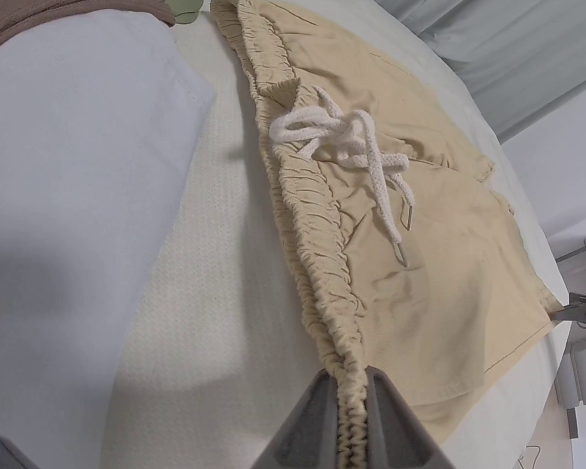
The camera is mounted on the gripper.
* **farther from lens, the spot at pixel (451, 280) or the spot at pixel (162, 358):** the spot at pixel (451, 280)
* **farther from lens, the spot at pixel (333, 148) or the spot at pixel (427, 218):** the spot at pixel (427, 218)
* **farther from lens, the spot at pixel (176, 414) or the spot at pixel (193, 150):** the spot at pixel (193, 150)
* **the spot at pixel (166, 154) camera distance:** 10.3 centimetres
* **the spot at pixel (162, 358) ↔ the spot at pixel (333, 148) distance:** 13.4 centimetres
